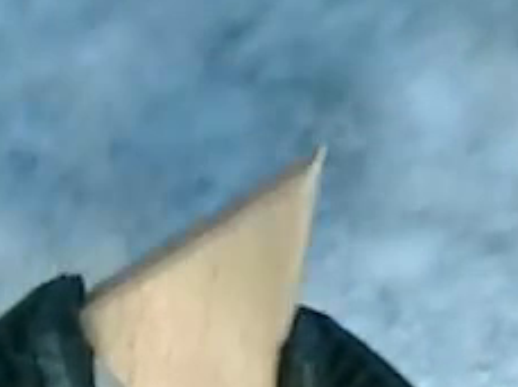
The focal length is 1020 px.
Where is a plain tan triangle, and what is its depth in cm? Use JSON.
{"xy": [191, 324], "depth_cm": 11.5}
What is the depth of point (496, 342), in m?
0.132
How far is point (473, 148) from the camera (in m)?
0.121
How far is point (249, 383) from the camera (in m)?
0.115
